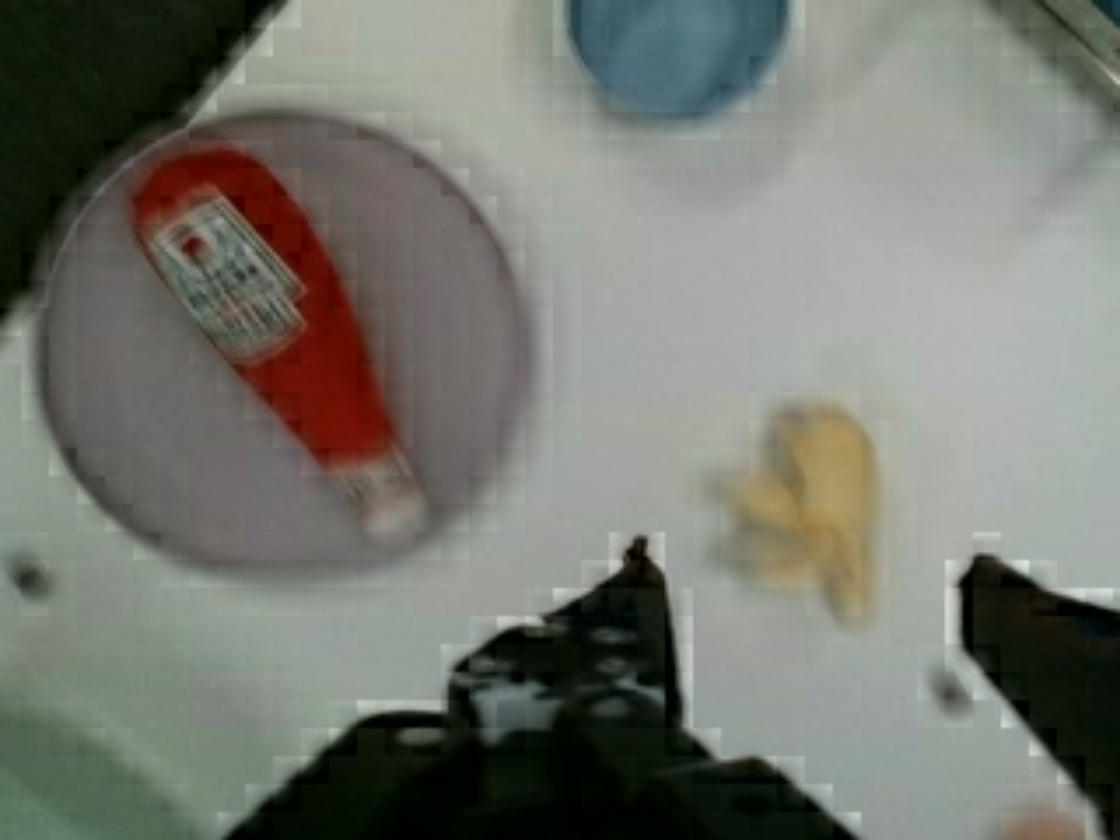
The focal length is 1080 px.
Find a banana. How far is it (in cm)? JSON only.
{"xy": [813, 502], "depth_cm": 56.5}
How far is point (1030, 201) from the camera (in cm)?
56.7
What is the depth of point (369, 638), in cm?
57.1
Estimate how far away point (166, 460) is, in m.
0.56
